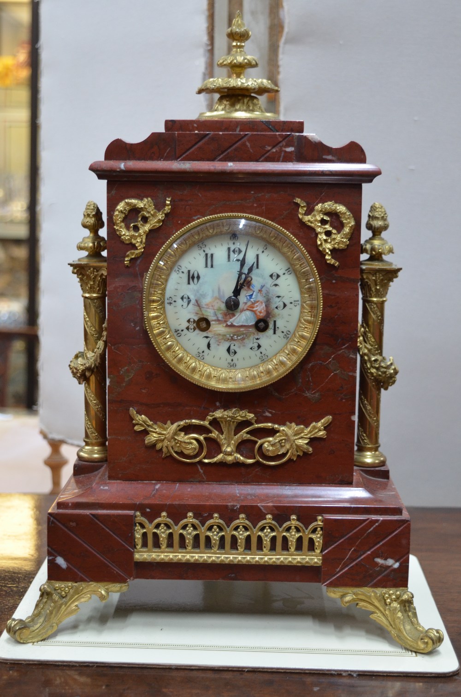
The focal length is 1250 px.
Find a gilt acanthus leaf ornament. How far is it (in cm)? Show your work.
Location: (228, 438)
Endpoints: (135, 429), (324, 436)
Apparent span = sqrt((324 - 135)^2 + (436 - 429)^2) = 189 px
Physical span: about 13.7 cm
Distance = focal length * physical span / apparent span = 1250 * 13.7 / 189 = 90.6 cm
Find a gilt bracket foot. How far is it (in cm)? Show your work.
Location: (58, 607)
Endpoints: (9, 633), (126, 583)
Apparent span = sqrt((126 - 9)^2 + (633 - 583)^2) = 127 px
Physical span: about 9.1 cm
Distance = focal length * physical span / apparent span = 1250 * 9.1 / 127 = 89.6 cm
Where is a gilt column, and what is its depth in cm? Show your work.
Location: (372, 339)
Endpoints: (368, 466), (376, 203)
Apparent span = sqrt((376 - 368)^2 + (466 - 203)^2) = 263 px
Physical span: about 19.3 cm
Distance = focal length * physical span / apparent span = 1250 * 19.3 / 263 = 91.7 cm
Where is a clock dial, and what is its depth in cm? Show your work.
Location: (232, 303)
Endpoints: (144, 301), (321, 303)
Apparent span = sqrt((321 - 144)^2 + (303 - 301)^2) = 177 px
Physical span: about 12.6 cm
Distance = focal length * physical span / apparent span = 1250 * 12.6 / 177 = 89.0 cm
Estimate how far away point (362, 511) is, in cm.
89.2
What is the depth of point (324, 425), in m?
0.906
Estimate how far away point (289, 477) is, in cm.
91.4
